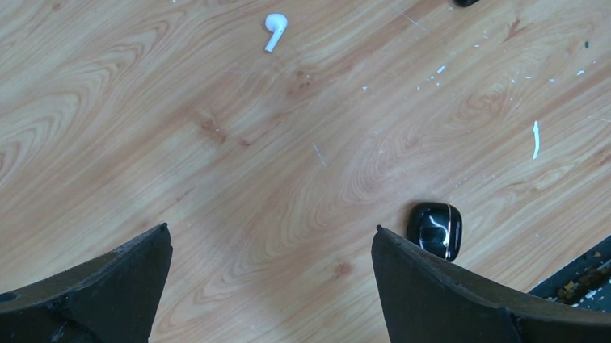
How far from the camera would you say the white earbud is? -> about 29.7 cm
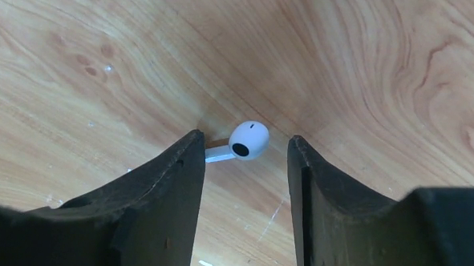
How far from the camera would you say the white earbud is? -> about 14.7 cm
